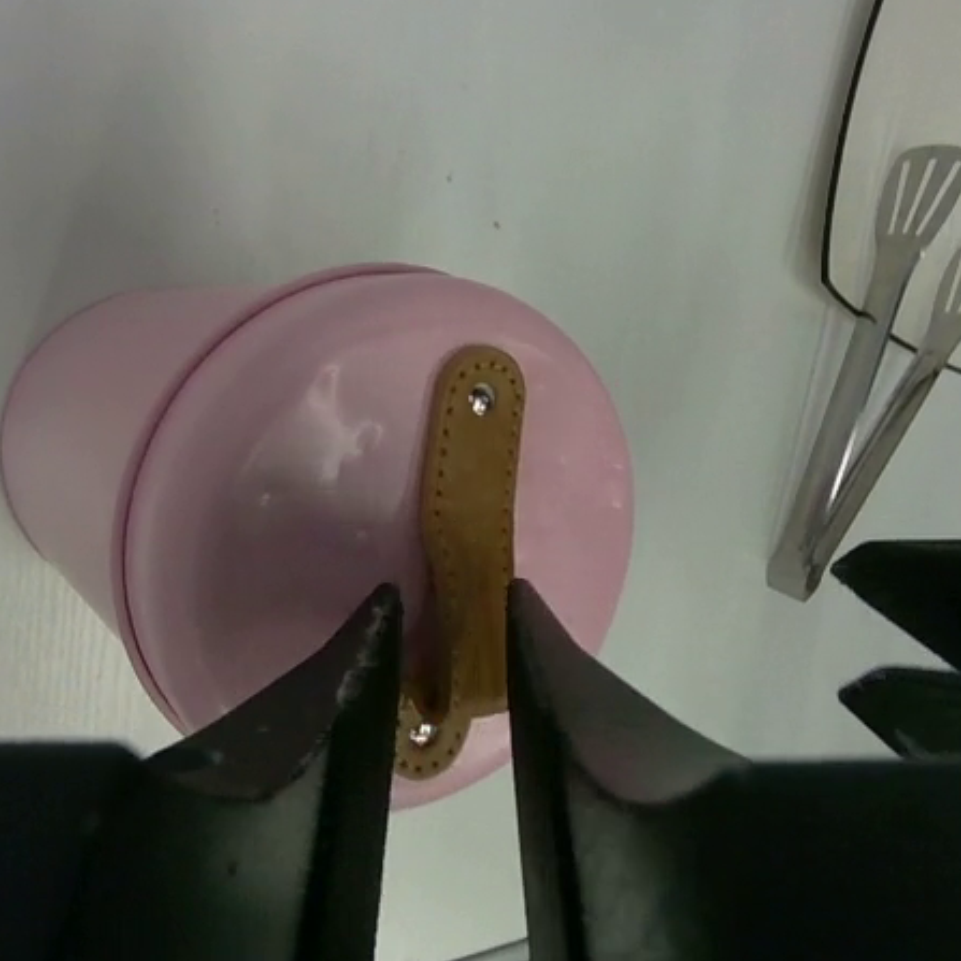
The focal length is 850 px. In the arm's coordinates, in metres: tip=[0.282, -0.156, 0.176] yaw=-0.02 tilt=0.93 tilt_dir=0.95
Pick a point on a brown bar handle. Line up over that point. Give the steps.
Brown bar handle: pixel (465, 512)
Spot straight below the gripper: (432, 594)
Offset right in the picture ≈ 0.008 m
Offset up in the picture ≈ 0.014 m
Picture right, in the arm's axes = (cos(yaw), sin(yaw)) = (cos(-0.02), sin(-0.02)) = (1.000, -0.020)
Picture up, in the arm's axes = (-sin(yaw), cos(yaw)) = (0.020, 1.000)
Move = offset right * picture right + offset up * picture up = 0.008 * (1.000, -0.020) + 0.014 * (0.020, 1.000) = (0.008, 0.014) m
Target = tip + move = (0.282, -0.156) + (0.008, 0.014) = (0.290, -0.142) m
Length of the move = sqrt(0.008^2 + 0.014^2) = 0.016 m
Lined up before moving (within 0.02 m)? 0.016 < 0.02, so yes
